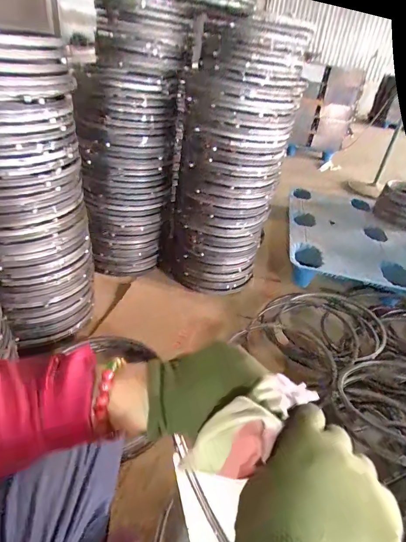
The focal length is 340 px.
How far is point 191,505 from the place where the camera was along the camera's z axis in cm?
54.9

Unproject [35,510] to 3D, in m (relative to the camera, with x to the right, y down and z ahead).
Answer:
(-0.205, 0.294, 0.412)

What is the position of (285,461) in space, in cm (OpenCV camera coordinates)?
(4.9, 11.3, 20.0)

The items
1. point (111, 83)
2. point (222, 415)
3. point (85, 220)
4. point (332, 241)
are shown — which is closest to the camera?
point (222, 415)

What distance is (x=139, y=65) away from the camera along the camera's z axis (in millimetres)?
1296

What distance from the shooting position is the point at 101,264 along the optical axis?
1546 mm

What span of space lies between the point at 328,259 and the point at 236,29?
1289mm

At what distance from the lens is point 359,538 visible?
0.17 m

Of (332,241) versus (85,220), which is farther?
(332,241)

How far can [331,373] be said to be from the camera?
1134 mm

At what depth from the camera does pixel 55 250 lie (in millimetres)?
1001

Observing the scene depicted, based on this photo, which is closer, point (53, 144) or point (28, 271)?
point (53, 144)

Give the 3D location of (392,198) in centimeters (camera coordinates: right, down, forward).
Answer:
(133.5, -51.0, 237.0)

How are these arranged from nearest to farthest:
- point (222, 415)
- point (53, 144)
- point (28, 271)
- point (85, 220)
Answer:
point (222, 415), point (53, 144), point (28, 271), point (85, 220)

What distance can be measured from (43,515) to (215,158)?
3.589 feet

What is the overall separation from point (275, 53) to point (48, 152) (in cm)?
81.8

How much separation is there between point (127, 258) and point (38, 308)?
546mm

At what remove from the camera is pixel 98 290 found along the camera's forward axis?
1.37 meters

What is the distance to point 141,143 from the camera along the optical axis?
4.394 feet

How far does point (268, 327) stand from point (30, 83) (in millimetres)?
1069

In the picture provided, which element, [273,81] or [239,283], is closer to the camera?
[273,81]

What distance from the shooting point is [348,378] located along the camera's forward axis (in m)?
1.11

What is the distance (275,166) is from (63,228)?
804 millimetres
